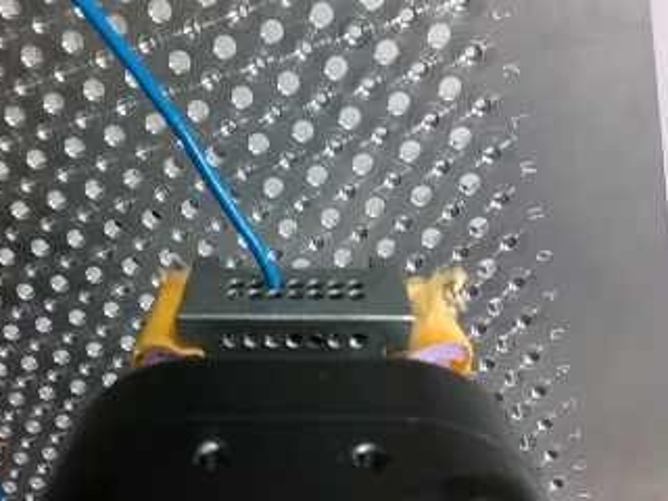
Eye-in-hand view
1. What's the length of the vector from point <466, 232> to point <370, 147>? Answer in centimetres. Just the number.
6.1
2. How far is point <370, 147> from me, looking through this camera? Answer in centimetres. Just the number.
28.6
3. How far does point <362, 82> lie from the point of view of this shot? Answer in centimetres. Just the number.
27.3
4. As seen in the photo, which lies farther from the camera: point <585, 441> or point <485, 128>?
point <585, 441>
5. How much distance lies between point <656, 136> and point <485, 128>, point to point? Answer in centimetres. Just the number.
7.0
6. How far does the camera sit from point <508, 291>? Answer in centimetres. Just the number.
31.1
